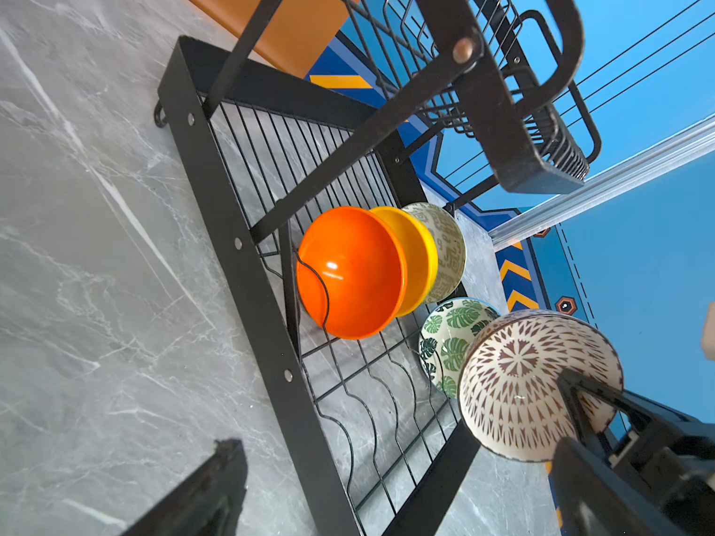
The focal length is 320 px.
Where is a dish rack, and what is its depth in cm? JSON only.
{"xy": [286, 151], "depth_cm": 36.9}
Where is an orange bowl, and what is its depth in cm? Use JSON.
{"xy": [352, 251], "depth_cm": 30.6}
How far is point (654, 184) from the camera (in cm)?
65.9
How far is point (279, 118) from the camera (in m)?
0.380
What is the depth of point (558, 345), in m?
0.254
